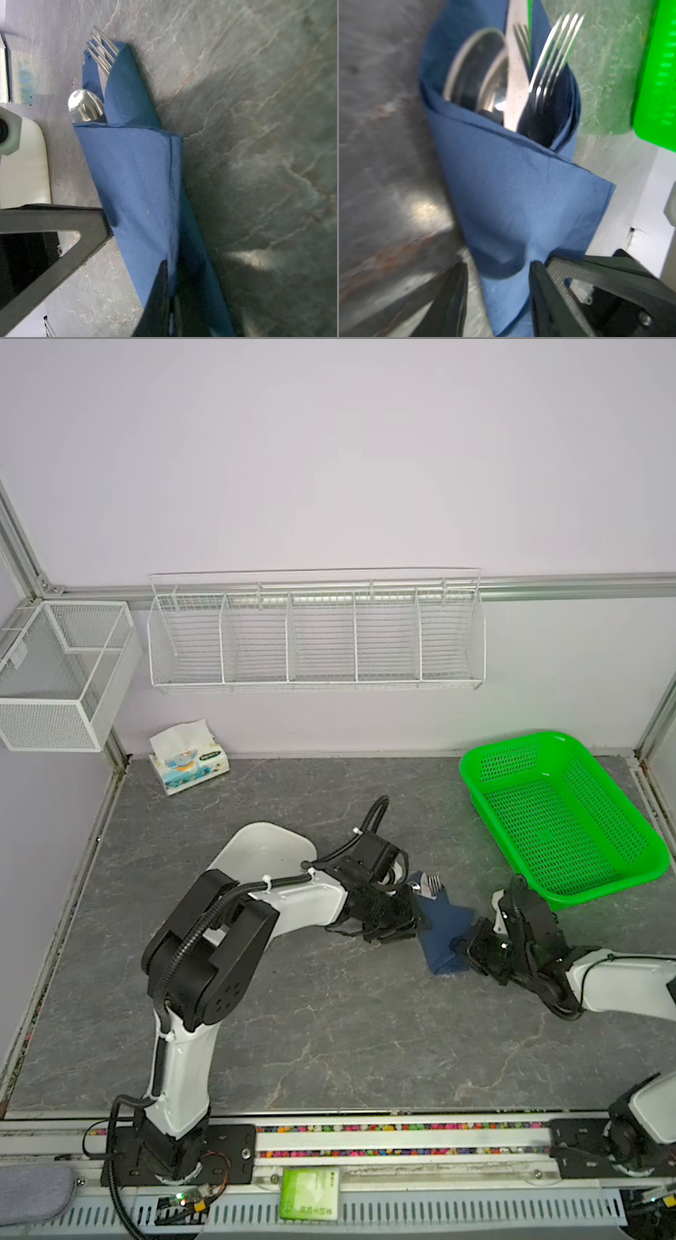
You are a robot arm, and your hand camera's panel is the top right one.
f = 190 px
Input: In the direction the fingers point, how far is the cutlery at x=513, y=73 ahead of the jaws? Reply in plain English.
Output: Looking down the gripper's axis, the fingertips are behind the cutlery at x=513, y=73 by 0.9 inches.
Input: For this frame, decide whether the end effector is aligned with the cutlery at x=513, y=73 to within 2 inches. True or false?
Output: false
